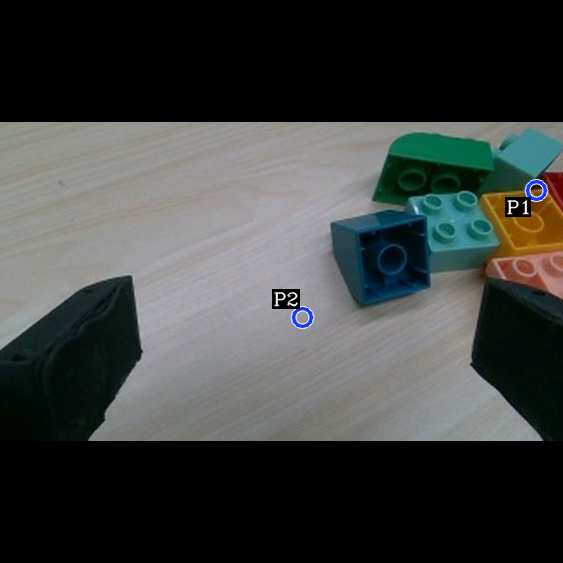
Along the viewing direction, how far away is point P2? about 0.163 m
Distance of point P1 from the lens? about 0.173 m
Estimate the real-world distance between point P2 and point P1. about 0.124 m
